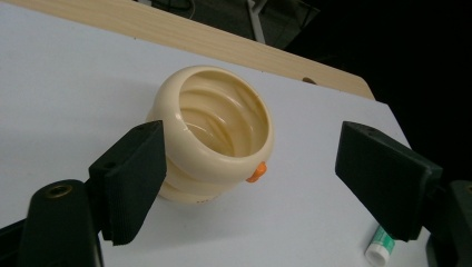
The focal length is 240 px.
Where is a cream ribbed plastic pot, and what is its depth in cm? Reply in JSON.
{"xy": [208, 107], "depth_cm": 23.6}
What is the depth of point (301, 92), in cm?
43.1
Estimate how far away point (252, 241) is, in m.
0.26
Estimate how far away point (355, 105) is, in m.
0.51
